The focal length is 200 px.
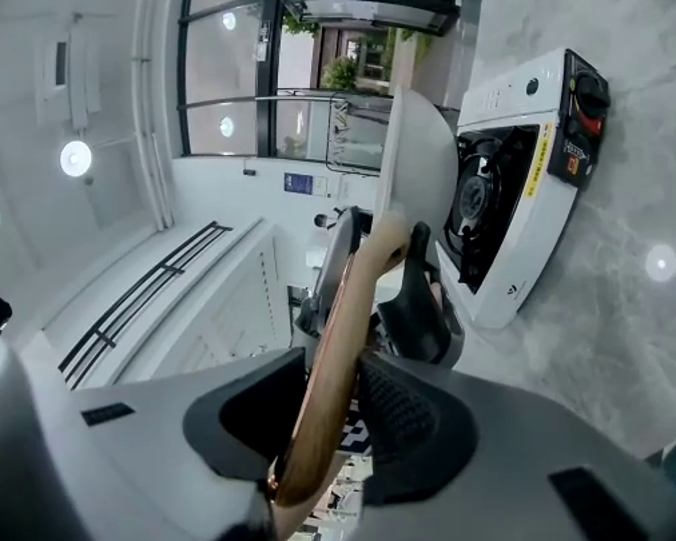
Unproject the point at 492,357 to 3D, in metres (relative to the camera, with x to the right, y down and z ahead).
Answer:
(0.206, 0.119, 0.224)

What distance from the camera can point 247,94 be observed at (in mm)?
1960

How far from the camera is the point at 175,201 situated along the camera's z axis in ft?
9.074

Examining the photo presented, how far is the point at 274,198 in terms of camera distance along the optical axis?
8.420 ft

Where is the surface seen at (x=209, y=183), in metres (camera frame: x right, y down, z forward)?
(-1.926, -1.274, 2.529)

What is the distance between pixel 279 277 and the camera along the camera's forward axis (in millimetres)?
3451

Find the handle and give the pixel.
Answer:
(352, 321)

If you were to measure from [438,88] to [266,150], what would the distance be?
2302 mm

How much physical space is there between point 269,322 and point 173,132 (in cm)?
382.3

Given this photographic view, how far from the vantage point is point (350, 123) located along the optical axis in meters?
1.924

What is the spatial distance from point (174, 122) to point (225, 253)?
2.369m

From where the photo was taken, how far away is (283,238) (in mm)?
2949

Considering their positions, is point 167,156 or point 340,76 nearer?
point 340,76

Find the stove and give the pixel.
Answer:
(525,172)

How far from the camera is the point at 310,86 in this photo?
193.3 centimetres

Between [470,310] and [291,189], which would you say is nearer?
[470,310]

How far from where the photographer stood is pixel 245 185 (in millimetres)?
2489

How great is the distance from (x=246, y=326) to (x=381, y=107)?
11.204 feet

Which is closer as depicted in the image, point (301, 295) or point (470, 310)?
point (470, 310)
